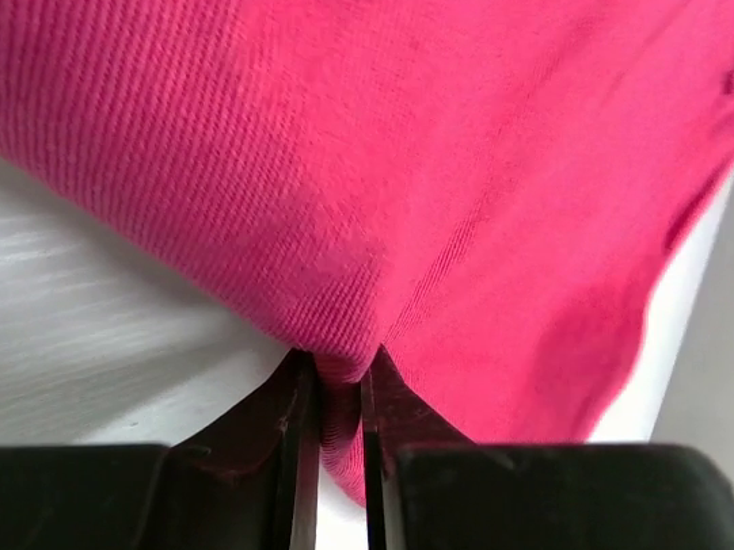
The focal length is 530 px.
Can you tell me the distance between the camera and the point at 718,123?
0.328m

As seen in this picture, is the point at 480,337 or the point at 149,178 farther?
the point at 480,337

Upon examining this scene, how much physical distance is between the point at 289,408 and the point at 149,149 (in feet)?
0.174

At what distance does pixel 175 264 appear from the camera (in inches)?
4.41

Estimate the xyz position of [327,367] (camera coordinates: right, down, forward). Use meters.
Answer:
(-0.009, 0.021, 0.121)

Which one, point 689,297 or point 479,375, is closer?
point 479,375

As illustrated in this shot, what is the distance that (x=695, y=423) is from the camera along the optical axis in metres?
0.519

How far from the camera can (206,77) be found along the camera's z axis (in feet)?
0.327

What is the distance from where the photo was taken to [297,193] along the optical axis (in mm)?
113

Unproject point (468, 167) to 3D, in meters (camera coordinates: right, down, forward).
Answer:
(0.032, -0.034, 0.169)

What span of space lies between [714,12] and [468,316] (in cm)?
21.6

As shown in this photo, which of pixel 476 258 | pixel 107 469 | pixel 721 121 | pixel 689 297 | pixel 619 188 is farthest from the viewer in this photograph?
pixel 689 297

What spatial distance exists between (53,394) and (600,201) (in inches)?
9.29

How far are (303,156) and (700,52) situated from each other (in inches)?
10.49

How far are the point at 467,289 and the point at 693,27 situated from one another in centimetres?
19.1

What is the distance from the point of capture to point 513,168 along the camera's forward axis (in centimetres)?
18.9

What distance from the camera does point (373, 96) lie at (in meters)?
0.131

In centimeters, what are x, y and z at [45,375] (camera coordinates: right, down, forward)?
(-7.0, 2.2, 11.3)

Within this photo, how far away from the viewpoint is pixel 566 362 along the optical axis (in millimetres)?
286

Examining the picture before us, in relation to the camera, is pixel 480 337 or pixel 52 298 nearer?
pixel 52 298

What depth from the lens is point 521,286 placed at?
22.4 centimetres

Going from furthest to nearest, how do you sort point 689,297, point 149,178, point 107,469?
point 689,297 → point 149,178 → point 107,469
